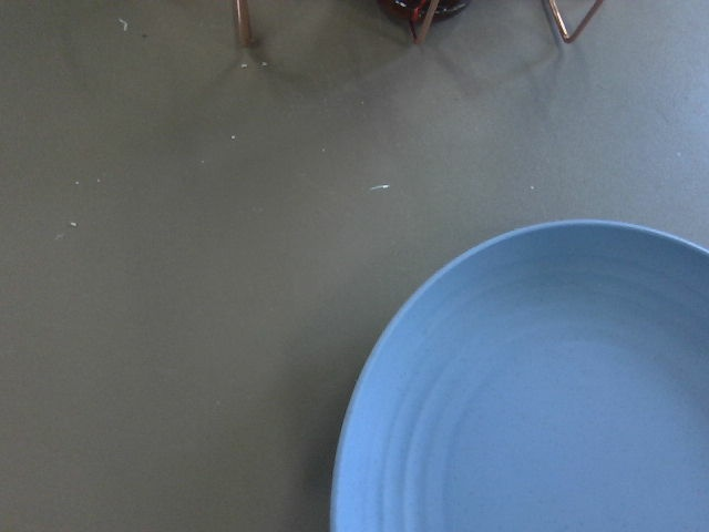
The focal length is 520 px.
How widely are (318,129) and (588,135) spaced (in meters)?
0.143

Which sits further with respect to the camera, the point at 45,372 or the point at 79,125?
the point at 79,125

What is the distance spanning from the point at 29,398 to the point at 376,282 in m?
0.140

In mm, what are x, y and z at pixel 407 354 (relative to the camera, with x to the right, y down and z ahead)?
(20, 32, 195)

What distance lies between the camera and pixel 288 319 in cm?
21.3

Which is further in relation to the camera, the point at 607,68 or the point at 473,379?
the point at 607,68

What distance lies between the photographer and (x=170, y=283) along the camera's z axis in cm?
21.0

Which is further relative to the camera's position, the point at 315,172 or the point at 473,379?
the point at 315,172

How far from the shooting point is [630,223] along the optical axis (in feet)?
0.847

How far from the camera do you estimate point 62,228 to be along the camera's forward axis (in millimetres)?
210

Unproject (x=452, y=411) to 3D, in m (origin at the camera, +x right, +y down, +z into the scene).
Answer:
(0.039, 0.058, 0.208)

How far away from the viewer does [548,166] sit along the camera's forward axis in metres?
0.261

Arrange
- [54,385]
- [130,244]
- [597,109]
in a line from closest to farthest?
[54,385], [130,244], [597,109]

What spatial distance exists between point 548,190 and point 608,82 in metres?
0.084

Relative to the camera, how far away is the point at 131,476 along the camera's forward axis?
0.184 m

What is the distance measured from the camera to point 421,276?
0.230 metres

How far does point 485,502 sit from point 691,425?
0.333 ft

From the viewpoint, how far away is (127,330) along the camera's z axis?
7.91 inches

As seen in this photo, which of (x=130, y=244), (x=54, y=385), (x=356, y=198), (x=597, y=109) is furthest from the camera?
(x=597, y=109)

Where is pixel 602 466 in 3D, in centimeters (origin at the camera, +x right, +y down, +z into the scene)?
(10.1, 8.1, 21.1)

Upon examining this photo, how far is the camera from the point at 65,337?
197 mm

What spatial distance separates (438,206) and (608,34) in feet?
0.534

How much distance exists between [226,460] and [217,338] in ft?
0.151
